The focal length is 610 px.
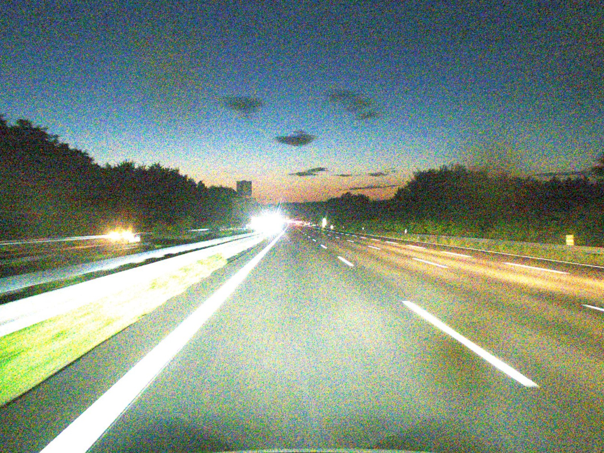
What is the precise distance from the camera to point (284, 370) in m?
6.51

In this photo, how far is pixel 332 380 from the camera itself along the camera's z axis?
614 centimetres

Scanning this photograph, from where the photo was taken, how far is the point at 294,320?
391 inches

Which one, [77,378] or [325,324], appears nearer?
[77,378]

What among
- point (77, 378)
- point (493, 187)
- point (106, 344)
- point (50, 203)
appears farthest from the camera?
point (50, 203)

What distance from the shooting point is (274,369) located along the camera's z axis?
6.54 meters

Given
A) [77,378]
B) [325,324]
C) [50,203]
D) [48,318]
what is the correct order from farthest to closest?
[50,203] → [325,324] → [48,318] → [77,378]

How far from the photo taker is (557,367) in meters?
6.81

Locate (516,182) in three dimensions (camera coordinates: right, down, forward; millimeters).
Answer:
(24939, -4920, 70837)

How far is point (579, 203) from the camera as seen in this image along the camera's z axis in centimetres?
4285

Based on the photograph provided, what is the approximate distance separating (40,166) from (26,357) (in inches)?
2713

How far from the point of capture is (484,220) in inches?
2480

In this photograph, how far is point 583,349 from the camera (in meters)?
7.89

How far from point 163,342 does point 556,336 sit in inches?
219

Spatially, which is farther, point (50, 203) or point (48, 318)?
point (50, 203)

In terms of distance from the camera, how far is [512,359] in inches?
278

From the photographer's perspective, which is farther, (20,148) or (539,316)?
(20,148)

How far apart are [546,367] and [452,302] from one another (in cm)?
590

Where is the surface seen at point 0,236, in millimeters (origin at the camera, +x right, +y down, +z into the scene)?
(-26295, 842, 53150)

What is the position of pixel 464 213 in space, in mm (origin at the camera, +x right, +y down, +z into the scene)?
(17103, -1255, 64126)

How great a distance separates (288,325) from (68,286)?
10.8 feet

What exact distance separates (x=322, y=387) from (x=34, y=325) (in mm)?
3780

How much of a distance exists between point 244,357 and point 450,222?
64.2 m
